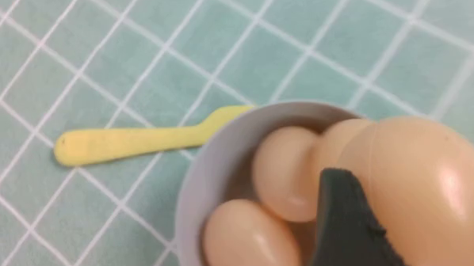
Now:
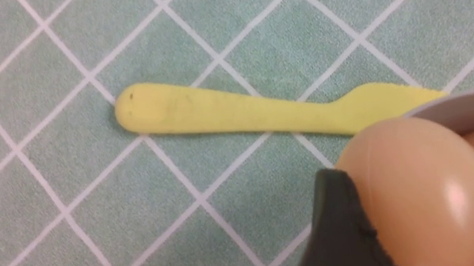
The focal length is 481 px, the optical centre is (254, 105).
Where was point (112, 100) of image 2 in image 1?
[52, 146]
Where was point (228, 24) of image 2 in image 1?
[126, 80]
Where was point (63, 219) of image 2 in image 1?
[30, 234]
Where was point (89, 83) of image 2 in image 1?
[35, 136]
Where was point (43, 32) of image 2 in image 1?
[0, 104]
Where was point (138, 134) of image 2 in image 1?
[73, 167]
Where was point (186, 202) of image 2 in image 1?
[111, 208]
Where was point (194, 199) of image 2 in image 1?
[116, 205]
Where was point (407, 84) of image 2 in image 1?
[245, 104]
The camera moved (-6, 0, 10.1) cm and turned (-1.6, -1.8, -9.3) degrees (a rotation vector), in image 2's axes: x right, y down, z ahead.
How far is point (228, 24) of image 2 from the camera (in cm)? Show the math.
In image 1: (126, 80)
Lens distortion: small
With the camera's turn undone = (126, 80) rotated by (1.6, 1.8, 9.3) degrees = (148, 48)
Disparity in x = 148 - 228 = -80 px
Pixels from centre = 148 - 254 = -106 px
Depth = (focal length * move right - pixels from centre * move ahead) / disparity = (481 * (-6) - (-106) * 10.1) / (-80) = (-2886 - (-1070.6)) / (-80) = -1815.4 / (-80) = 22.7 cm
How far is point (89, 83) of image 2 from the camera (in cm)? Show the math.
In image 1: (35, 136)
Lens distortion: small
With the camera's turn undone = (35, 136) rotated by (1.6, 1.8, 9.3) degrees = (52, 88)
Disparity in x = 52 - 89 = -37 px
Pixels from centre = 52 - 254 = -202 px
Depth = (focal length * move right - pixels from centre * move ahead) / disparity = (481 * (-6) - (-202) * 10.1) / (-37) = (-2886 - (-2040.2)) / (-37) = -845.8 / (-37) = 22.9 cm
